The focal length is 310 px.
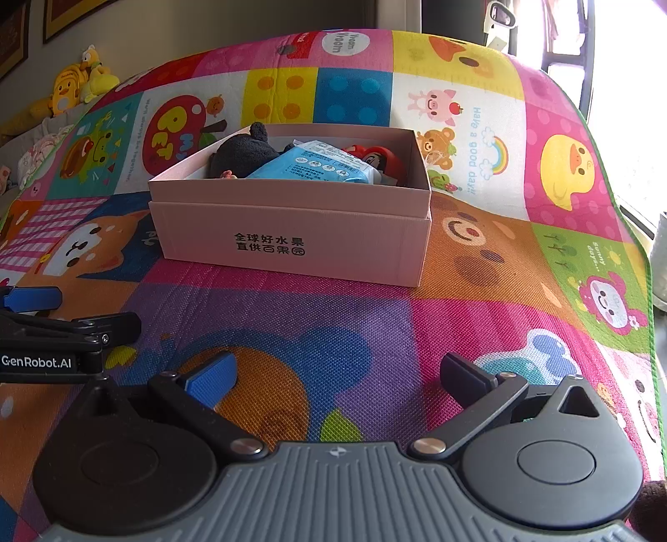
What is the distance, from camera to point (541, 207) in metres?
0.358

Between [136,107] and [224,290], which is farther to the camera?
[136,107]

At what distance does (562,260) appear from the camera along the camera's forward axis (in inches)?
12.08

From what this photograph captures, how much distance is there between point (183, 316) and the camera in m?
0.180

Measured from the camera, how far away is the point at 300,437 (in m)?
0.123

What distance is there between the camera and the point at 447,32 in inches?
25.87

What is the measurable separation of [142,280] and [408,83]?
1.266 ft

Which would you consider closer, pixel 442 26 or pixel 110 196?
pixel 110 196

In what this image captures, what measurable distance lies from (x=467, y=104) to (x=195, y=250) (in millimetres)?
379

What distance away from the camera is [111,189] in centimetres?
36.9

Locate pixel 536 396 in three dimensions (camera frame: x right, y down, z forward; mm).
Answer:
(63, 36, 78)

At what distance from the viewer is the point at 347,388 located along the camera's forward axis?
0.472 ft

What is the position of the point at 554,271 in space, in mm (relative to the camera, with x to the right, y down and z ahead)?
(249, -10, 292)

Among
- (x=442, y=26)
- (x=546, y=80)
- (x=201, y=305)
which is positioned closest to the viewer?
(x=201, y=305)

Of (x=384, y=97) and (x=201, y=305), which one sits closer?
(x=201, y=305)

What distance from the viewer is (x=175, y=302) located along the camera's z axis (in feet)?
0.622

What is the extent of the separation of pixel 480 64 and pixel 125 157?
56.0cm

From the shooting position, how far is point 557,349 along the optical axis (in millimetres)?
160

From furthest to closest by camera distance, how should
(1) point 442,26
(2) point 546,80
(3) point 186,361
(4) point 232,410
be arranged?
(1) point 442,26 > (2) point 546,80 > (3) point 186,361 > (4) point 232,410

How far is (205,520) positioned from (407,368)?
131 mm

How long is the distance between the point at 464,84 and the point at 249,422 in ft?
1.485

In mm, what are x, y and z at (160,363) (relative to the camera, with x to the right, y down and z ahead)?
(-98, 46, 149)

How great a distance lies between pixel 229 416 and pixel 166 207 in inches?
5.92
